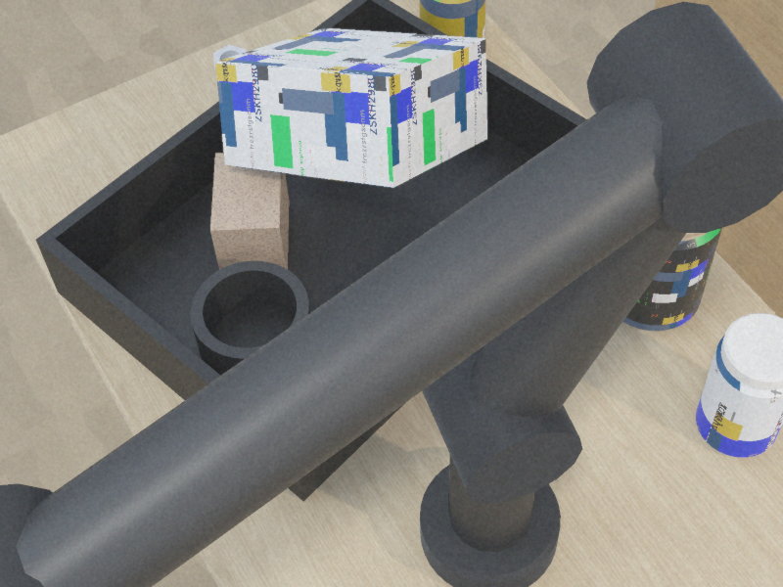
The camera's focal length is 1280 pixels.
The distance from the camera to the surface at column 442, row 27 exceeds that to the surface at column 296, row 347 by 63.6 cm.
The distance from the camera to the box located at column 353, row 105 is 97.5 cm.
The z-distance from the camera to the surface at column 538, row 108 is 112.7 cm.
